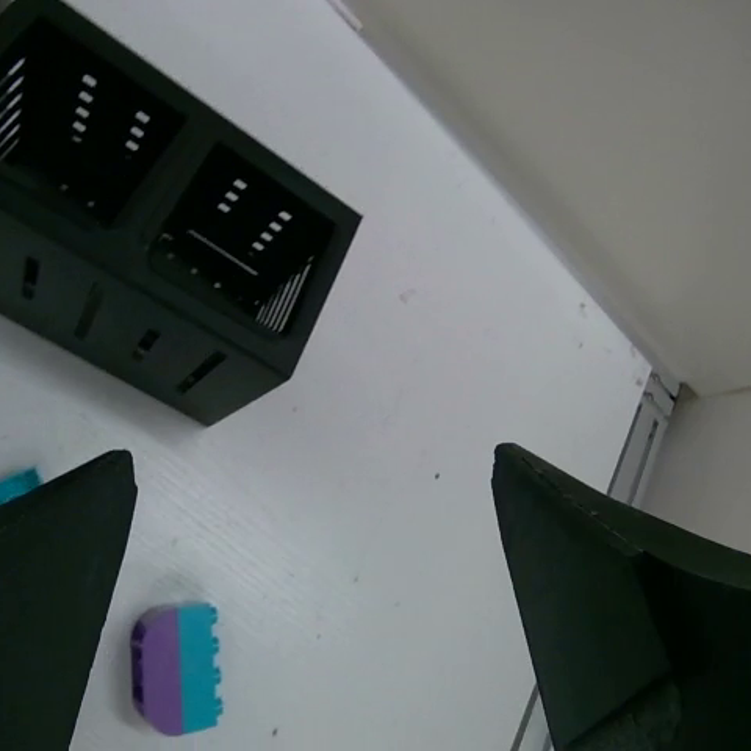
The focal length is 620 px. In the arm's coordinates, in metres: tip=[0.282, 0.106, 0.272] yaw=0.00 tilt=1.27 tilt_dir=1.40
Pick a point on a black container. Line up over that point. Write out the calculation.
Black container: at (68, 299)
Going straight down, the gripper lands at: (116, 545)
Gap right in the image: about -0.050 m
Gap up in the image: about 0.108 m
Image right, in the arm's axes = (cos(yaw), sin(yaw)) = (cos(0.00), sin(0.00)) = (1.000, 0.000)
Image up, in the arm's axes = (-sin(yaw), cos(yaw)) = (0.000, 1.000)
Move = gap right * image right + gap up * image up = -0.050 * (1.000, 0.000) + 0.108 * (0.000, 1.000) = (-0.050, 0.108) m
New position = tip + move = (0.282, 0.106) + (-0.050, 0.108) = (0.232, 0.214) m
Length of the move = sqrt((-0.050)^2 + 0.108^2) = 0.119 m
Lined up to begin with (within 0.02 m)? 0.119 >= 0.02, so no
